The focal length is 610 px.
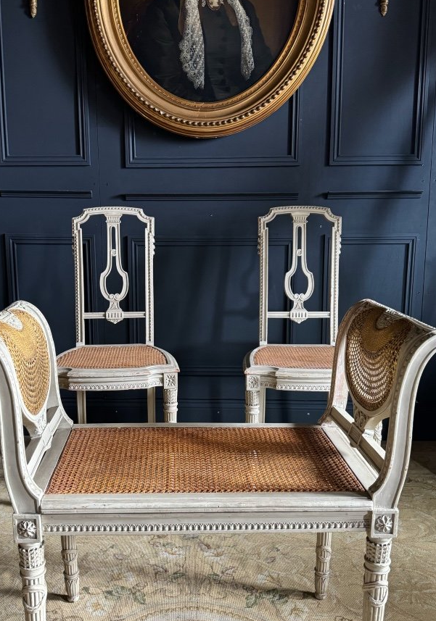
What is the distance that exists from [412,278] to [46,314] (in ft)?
6.21

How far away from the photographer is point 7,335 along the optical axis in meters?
1.39

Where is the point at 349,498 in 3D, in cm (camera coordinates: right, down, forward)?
(29, 41, 135)

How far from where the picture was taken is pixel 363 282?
3.15m

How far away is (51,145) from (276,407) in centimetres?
175

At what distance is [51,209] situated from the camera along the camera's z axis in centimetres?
309

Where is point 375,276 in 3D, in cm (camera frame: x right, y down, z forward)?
(80, -17, 315)

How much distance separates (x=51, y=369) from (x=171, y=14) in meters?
2.01

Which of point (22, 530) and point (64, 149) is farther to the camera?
point (64, 149)

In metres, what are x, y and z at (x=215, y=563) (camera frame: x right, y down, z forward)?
(-0.01, 0.87, 2.08)

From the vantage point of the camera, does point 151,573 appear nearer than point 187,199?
Yes

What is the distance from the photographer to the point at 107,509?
1303mm

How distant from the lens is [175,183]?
10.1 feet

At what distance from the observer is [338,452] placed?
1.58 metres

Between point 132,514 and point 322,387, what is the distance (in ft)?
4.12

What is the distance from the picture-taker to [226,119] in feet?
9.75

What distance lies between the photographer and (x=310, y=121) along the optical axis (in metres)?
3.04

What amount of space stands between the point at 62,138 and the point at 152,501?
2.23 m

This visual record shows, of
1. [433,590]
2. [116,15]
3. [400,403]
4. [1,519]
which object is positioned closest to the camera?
[400,403]

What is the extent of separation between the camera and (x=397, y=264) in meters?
3.14

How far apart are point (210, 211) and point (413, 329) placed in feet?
6.20

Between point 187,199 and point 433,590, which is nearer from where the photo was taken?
point 433,590

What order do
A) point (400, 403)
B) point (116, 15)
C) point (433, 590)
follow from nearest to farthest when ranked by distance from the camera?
point (400, 403) < point (433, 590) < point (116, 15)
